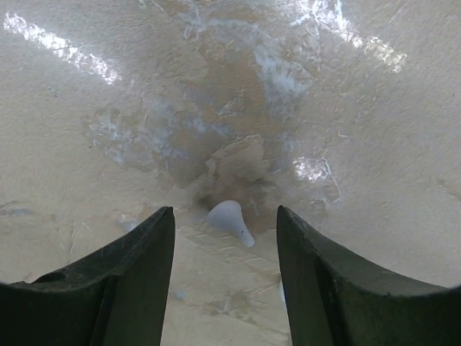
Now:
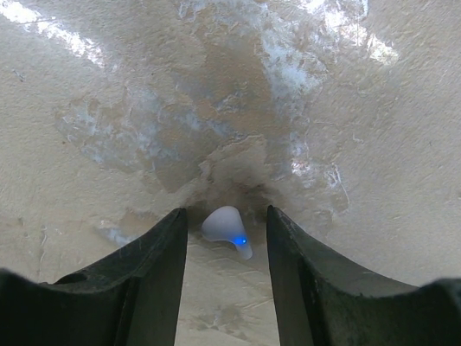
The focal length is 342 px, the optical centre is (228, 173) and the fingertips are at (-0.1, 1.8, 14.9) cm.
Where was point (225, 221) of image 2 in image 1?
[228, 213]
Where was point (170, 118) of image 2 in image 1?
[180, 122]
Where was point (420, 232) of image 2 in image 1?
[407, 218]
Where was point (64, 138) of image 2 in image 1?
[90, 143]
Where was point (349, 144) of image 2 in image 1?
[336, 139]
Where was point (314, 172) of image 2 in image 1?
[306, 166]
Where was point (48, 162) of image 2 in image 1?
[77, 164]
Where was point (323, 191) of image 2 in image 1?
[315, 183]
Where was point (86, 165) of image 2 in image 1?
[109, 166]
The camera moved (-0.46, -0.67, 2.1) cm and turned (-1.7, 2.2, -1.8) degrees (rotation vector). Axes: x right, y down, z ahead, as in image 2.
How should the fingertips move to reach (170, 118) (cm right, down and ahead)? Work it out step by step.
Match in image 1: (180, 122)
Lens distortion: small
With the camera's turn undone = (180, 122) rotated by (1.7, -2.2, 1.8) degrees = (168, 110)
Shift in y = 110 − 118 = -8 px, too small to triangulate
Estimated depth ≈ 13.1 cm
Right of the camera = (x − centre x) × depth / focal length = (170 − 228) × 13.1 / 342 = -2.2 cm
Down from the camera = (y − centre y) × depth / focal length = (118 − 173) × 13.1 / 342 = -2.1 cm
Offset = (right, down, depth) − fingertips = (-2.2, -2.1, 13.1) − (-0.1, 1.8, 14.9) = (-2.1, -3.9, -1.8) cm
Between the fingers? no
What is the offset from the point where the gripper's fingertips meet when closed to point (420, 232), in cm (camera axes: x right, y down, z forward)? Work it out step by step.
Match in image 1: (407, 218)
Lens distortion: small
With the camera's turn undone = (407, 218) rotated by (1.7, -2.2, 1.8) degrees = (389, 212)
Shift in x = 389 − 420 = -31 px
Pixels from centre = 389 − 228 = 161 px
Depth = (focal length × move right − pixels from centre × move ahead) / shift = (342 × (-0.46) − 161 × 2.1) / (-31) = (-157.32 − 338.1) / (-31) = -495.42 / (-31) = 16.0 cm
Right of the camera = (x − centre x) × depth / focal length = (420 − 228) × 16.0 / 342 = 9.0 cm
Down from the camera = (y − centre y) × depth / focal length = (232 − 173) × 16.0 / 342 = 2.8 cm
Offset = (right, down, depth) − fingertips = (9.0, 2.8, 16.0) − (-0.1, 1.8, 14.9) = (9.1, 1.0, 1.1) cm
Between the fingers? no
